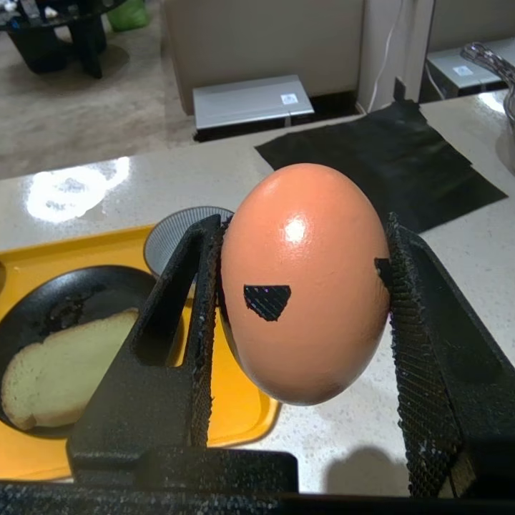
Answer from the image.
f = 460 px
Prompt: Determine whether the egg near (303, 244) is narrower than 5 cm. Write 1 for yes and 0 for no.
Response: 1

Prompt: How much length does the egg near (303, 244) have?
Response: 57 mm

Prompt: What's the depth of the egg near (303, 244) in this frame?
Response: 96 mm

